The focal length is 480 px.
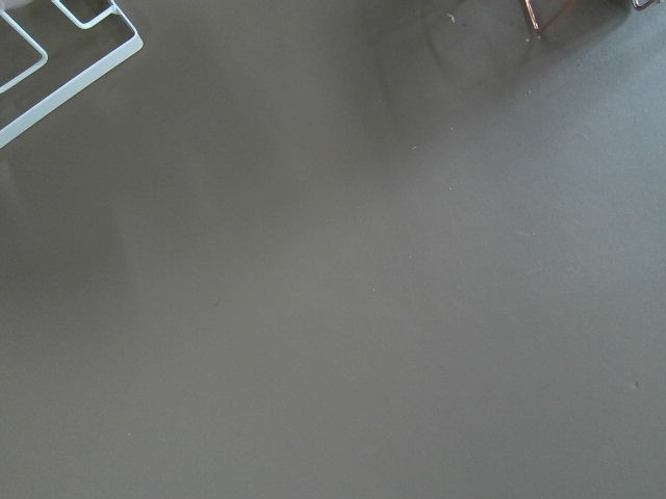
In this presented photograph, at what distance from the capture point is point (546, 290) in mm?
347

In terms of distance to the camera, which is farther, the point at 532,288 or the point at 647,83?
the point at 647,83

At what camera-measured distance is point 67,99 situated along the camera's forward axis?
32.8cm

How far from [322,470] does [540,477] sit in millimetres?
151

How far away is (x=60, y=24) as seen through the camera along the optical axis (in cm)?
33.1

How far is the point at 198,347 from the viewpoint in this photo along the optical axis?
0.320m

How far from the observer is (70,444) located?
30.7 cm

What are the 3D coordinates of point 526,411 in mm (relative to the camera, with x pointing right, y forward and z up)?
(134, 336, -111)

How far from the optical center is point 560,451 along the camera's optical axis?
33.5 centimetres

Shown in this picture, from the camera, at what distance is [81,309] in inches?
12.43

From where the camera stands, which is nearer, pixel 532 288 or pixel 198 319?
pixel 198 319

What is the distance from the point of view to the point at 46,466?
0.304 meters

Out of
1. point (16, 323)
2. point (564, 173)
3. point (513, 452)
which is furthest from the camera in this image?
point (564, 173)

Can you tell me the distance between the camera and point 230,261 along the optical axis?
0.328m

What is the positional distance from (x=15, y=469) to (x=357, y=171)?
0.966ft

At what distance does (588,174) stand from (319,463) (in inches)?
11.13

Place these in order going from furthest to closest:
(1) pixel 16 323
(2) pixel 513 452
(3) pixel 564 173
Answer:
(3) pixel 564 173
(2) pixel 513 452
(1) pixel 16 323

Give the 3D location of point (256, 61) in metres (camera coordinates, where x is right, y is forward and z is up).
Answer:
(-0.055, 0.344, 0.135)

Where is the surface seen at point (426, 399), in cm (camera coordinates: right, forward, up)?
(6.3, 33.1, -10.1)

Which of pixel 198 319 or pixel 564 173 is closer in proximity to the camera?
pixel 198 319

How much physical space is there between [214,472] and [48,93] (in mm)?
276

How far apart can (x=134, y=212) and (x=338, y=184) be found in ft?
0.458

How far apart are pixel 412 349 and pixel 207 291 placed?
14.5cm
